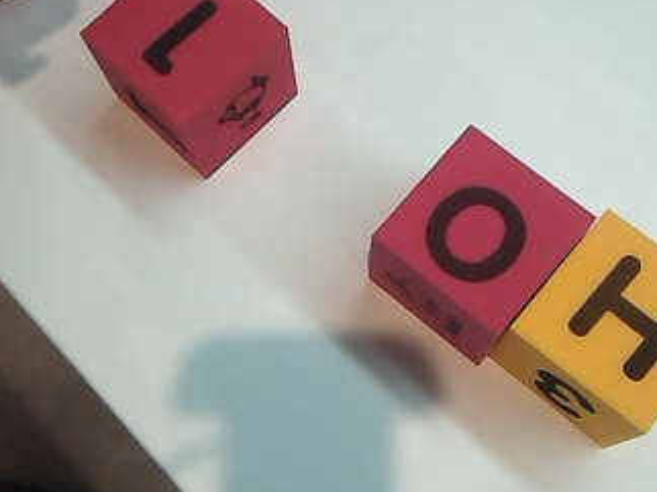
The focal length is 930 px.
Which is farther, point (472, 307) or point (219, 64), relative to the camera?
point (219, 64)

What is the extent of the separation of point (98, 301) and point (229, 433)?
6.9 centimetres

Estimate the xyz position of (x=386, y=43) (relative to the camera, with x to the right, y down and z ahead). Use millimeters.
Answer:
(23, -79, 367)

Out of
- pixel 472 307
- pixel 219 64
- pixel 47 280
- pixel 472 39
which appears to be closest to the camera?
pixel 472 307

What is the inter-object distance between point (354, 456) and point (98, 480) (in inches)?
30.93

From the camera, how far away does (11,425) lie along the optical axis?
1.052 metres

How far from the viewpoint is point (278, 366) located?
12.94 inches

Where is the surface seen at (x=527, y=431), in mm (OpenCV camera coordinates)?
(69, 64, 320)

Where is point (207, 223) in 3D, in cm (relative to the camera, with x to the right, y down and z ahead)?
(-4.5, -0.8, 34.6)

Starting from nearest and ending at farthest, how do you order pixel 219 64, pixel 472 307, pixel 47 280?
1. pixel 472 307
2. pixel 219 64
3. pixel 47 280

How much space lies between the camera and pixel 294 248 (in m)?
0.342

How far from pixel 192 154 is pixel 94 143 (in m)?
0.053

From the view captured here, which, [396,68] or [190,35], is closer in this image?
[190,35]

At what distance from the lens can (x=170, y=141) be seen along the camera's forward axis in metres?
0.347

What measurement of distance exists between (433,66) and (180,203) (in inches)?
4.39

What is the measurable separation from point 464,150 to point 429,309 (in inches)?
2.15

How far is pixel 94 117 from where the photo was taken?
361mm

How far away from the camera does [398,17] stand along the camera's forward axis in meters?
0.370

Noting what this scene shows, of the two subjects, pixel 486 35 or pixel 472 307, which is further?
pixel 486 35

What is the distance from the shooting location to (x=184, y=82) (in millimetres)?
307

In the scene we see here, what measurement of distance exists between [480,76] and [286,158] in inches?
3.22

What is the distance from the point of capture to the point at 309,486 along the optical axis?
316 millimetres

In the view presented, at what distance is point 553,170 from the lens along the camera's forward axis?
1.144 feet
